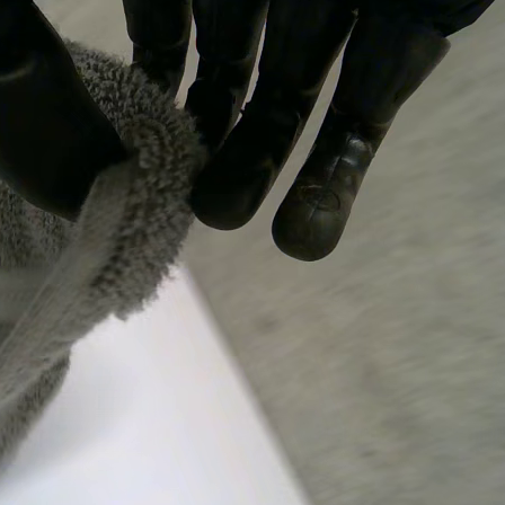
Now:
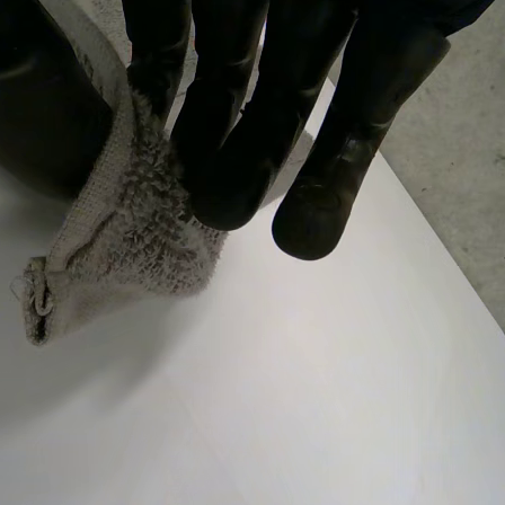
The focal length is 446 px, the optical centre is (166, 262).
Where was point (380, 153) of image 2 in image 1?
[263, 423]
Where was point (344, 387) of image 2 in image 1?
out of view
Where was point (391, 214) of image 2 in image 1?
out of view
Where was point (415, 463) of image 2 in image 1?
out of view
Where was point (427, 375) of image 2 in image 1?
out of view
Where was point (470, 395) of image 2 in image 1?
out of view
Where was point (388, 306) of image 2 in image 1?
out of view
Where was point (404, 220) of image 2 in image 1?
out of view
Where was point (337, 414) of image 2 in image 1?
out of view
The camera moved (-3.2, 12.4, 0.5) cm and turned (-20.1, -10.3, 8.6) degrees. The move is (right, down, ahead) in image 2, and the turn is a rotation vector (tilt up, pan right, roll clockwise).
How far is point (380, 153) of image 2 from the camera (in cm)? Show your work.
Same point in image 1: (263, 423)
Lens distortion: small
With the camera's turn undone = (263, 423) rotated by (20.1, 10.3, -8.6) degrees = (355, 243)
Parallax in y = 243 - 153 = 90 px
Pixels from centre = 243 - 262 = -19 px
Depth = (focal length * move down - pixels from centre * move ahead) / parallax = (446 * 12.4 - (-19) * 0.5) / 90 = (5530.4 - (-9.5)) / 90 = 5539.9 / 90 = 61.6 cm
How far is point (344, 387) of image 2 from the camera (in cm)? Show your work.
Same point in image 1: out of view, so can't triangulate
Depth: about 28.1 cm
